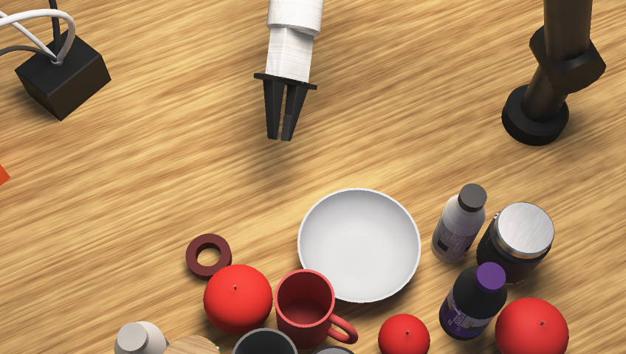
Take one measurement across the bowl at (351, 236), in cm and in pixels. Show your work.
Real span ≈ 15.1 cm
Opposite edges: (315, 203), (405, 284)
Span in the image = √((405 - 315)² + (284 - 203)²) = 121 px
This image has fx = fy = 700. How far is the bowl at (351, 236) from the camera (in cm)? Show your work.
Distance from the camera = focal length · real span / span in the image = 700 · 15.1 / 121 = 87.4 cm
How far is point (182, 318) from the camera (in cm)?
85.7
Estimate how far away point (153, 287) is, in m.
0.875
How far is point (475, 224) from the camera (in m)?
0.800
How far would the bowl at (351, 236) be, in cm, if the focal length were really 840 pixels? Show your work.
Distance from the camera = focal length · real span / span in the image = 840 · 15.1 / 121 = 104.8 cm
